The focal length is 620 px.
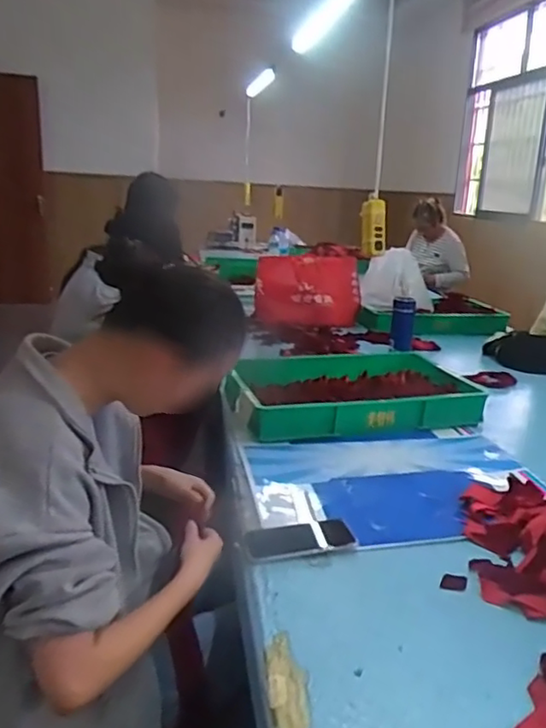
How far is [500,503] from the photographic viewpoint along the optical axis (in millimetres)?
1027

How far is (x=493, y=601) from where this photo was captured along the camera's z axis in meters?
0.801

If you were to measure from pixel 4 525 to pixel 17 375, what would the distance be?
0.198m

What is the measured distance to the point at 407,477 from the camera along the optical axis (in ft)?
3.716

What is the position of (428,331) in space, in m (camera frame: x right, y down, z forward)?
(0.625, -0.131, 2.440)

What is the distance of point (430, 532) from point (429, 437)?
0.424m

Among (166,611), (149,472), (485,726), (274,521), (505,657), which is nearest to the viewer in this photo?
(485,726)

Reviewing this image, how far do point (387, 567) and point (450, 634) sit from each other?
0.145 meters

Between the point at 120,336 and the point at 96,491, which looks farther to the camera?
the point at 120,336

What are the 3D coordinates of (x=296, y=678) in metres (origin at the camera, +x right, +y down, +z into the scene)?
(0.026, 0.338, 0.665)

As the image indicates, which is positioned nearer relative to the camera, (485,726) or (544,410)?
(485,726)

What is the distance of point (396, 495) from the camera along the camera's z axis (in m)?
1.067

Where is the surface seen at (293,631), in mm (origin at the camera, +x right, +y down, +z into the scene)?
(26, 323, 746)

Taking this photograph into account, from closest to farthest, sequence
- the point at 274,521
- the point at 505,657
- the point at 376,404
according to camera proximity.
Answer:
the point at 505,657 → the point at 274,521 → the point at 376,404

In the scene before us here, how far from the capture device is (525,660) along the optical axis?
0.693 metres

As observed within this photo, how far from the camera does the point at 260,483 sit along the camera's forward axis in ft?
3.557

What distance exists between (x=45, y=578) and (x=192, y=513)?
38.2cm

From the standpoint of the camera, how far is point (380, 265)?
2.440 meters

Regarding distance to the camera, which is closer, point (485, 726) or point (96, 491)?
point (485, 726)

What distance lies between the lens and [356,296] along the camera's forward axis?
2405mm

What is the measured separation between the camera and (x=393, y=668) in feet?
2.225

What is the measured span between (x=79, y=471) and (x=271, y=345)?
4.322 ft

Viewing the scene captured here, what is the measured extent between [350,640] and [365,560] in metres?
0.173
